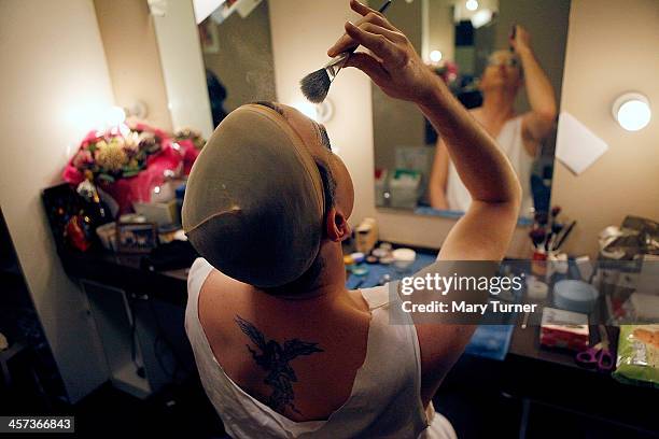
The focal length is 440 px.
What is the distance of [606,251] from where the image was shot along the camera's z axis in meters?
1.49

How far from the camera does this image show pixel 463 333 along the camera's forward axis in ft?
2.38

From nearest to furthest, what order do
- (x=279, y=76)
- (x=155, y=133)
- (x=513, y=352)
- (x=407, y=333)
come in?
(x=407, y=333), (x=513, y=352), (x=279, y=76), (x=155, y=133)

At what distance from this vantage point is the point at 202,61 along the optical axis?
6.82 feet

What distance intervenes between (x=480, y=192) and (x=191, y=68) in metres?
1.77

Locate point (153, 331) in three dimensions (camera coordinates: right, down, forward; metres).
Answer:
(-0.95, 0.61, 2.38)

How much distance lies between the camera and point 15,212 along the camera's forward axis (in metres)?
1.95

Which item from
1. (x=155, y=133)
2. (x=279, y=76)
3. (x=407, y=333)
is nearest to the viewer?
(x=407, y=333)

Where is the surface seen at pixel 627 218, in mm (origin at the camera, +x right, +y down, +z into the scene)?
(1016, -2, 1507)

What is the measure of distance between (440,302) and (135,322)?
1.95 meters

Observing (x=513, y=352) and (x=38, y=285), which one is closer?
(x=513, y=352)

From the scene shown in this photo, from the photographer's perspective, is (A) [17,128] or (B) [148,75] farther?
(B) [148,75]

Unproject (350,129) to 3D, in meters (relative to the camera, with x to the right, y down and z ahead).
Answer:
(0.09, -0.39, 1.92)

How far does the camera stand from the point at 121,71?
2303 mm

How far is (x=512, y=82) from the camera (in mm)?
1521

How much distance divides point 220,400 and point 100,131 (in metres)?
1.86

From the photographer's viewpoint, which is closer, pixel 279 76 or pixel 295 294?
pixel 295 294

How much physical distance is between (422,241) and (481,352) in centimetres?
66

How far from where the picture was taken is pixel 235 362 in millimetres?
778

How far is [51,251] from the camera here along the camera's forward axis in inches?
83.7

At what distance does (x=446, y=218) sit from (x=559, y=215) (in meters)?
0.42

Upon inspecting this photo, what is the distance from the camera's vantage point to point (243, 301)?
772mm

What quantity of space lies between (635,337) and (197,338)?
3.89 feet
